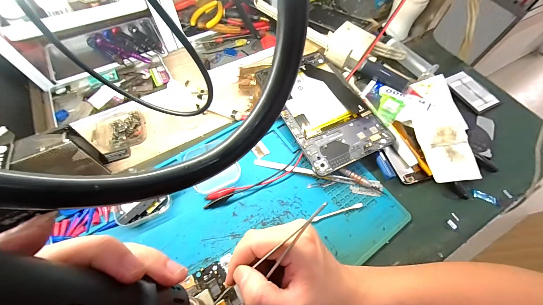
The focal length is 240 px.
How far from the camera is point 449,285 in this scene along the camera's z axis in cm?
22.6

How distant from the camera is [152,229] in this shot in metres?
0.287

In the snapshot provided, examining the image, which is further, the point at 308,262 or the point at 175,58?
the point at 175,58

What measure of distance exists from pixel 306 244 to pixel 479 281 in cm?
17.8

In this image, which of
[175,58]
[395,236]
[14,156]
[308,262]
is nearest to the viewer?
[308,262]

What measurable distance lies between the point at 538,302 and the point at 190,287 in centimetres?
31.7

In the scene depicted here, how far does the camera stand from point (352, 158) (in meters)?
0.319

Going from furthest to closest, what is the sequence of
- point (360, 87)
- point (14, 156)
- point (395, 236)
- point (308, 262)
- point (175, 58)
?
point (175, 58), point (360, 87), point (395, 236), point (14, 156), point (308, 262)

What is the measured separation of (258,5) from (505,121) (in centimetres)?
45.3

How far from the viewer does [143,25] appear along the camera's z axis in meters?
0.449

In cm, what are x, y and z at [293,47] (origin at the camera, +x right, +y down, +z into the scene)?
(1.1, -5.5, 12.3)

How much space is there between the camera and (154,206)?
286mm

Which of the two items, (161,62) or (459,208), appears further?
(161,62)

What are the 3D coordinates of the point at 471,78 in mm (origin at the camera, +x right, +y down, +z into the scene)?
(348, -129, 412)

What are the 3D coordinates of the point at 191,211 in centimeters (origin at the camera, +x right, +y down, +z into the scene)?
(-10.1, 7.4, 29.6)

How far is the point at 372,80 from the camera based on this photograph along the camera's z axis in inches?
15.70

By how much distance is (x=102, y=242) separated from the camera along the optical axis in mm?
116

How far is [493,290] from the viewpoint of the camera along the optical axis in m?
0.216

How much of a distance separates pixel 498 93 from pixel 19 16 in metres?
0.707

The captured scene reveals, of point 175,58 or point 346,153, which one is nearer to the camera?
point 346,153

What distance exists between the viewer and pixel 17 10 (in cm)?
29.5

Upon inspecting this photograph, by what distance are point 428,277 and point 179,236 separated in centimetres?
27.1

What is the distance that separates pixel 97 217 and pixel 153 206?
0.220 feet
